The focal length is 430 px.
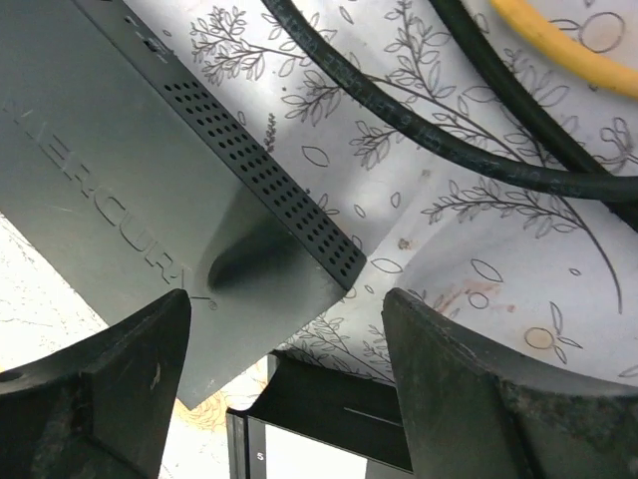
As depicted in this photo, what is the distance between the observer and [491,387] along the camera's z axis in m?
0.07

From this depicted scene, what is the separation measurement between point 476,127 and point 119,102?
110 millimetres

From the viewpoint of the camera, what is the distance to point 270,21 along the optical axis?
0.442 feet

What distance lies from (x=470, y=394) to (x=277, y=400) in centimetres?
9.6

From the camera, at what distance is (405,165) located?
138 mm

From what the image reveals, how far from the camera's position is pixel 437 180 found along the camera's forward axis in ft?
0.45

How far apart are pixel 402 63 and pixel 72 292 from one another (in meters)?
0.20

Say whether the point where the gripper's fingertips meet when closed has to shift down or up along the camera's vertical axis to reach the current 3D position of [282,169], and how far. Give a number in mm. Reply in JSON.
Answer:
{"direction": "up", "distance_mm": 45}

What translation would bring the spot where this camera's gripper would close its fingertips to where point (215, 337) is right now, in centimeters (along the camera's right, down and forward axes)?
(-2.7, 1.7, 1.0)

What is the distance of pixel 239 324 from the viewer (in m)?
0.15

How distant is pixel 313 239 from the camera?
138 millimetres

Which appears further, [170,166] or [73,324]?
[73,324]

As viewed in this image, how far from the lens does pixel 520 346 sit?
0.15m

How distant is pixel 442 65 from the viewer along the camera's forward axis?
12.4cm

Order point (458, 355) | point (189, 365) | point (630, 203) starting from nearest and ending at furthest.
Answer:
point (458, 355) < point (630, 203) < point (189, 365)

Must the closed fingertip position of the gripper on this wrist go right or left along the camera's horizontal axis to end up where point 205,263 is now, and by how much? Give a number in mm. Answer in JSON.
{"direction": "left", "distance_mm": 28}

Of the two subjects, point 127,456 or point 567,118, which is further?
point 567,118

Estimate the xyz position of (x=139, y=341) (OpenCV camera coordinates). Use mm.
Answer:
(-41, 23, 95)

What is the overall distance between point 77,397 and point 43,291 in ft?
0.64

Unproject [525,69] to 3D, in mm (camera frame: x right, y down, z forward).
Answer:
(55, -45, 119)

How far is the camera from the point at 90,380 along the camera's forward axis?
0.07 meters

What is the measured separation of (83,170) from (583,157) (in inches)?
6.18

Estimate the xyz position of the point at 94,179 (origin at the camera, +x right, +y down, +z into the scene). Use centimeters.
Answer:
(-8.1, -2.2, 15.0)

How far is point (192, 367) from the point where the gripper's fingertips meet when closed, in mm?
54

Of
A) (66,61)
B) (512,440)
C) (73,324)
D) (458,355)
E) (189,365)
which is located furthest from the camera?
(73,324)

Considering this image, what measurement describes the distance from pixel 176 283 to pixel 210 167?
49 millimetres
